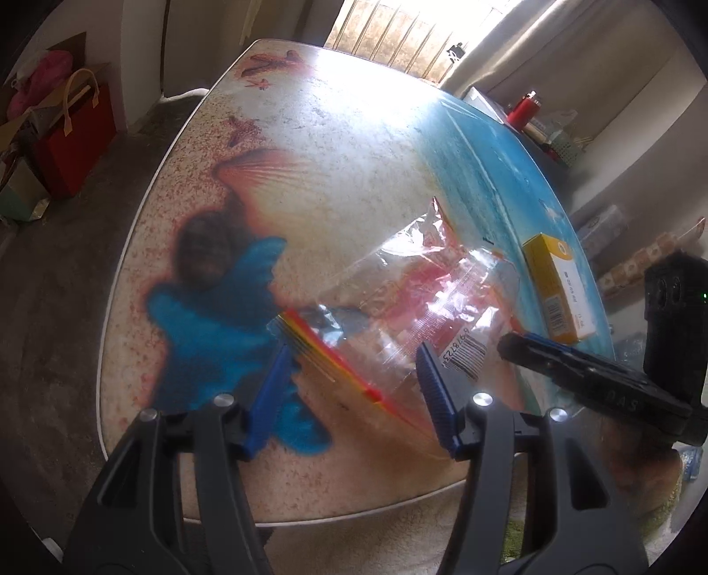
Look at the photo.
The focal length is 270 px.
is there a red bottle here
yes
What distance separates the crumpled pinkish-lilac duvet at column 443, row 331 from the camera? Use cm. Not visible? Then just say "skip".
skip
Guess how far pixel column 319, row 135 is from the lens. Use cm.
Pixel column 319, row 135 sits about 21.2 centimeters away.
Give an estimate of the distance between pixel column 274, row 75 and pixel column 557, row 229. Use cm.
Estimated: 45.8 centimeters.
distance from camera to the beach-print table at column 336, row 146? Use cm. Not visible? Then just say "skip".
Around 21.2 centimeters.
